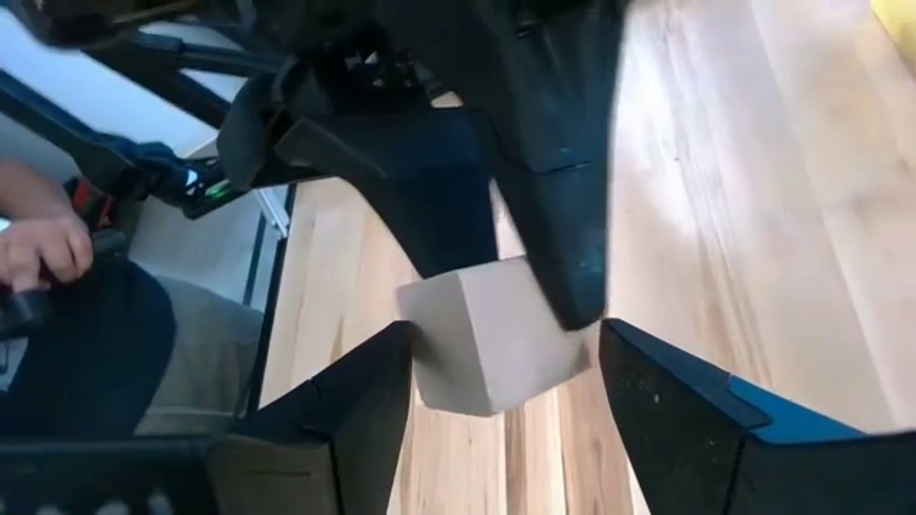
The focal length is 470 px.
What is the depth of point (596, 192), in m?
0.10
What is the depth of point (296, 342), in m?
0.52
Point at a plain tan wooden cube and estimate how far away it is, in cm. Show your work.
Pixel: (497, 355)
Opposite edges: (483, 264), (516, 407)
Size in the image = √((516 − 483)² + (407 − 264)²) = 147 px
Real size ≈ 3.2 cm
Depth = focal length × real size ÷ size in the image = 470 × 3.2 ÷ 147 = 10.2 cm
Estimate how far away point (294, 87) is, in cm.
14.4
